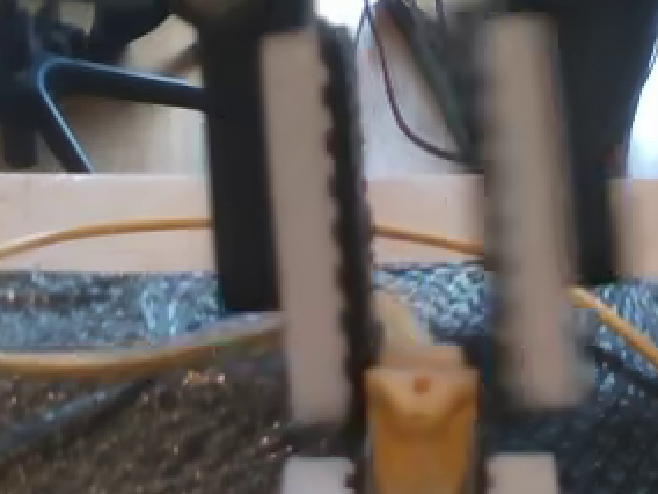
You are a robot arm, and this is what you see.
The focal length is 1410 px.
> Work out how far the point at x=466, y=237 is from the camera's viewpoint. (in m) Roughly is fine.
0.67
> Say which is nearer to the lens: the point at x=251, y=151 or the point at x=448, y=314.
point at x=251, y=151
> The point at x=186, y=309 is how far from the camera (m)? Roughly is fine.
0.55
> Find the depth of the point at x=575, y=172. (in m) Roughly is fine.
0.14
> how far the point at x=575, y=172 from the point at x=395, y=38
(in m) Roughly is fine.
1.94
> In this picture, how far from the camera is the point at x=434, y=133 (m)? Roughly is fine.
1.91
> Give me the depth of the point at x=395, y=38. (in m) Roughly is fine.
2.05
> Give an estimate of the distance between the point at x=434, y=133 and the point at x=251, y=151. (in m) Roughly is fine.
1.78
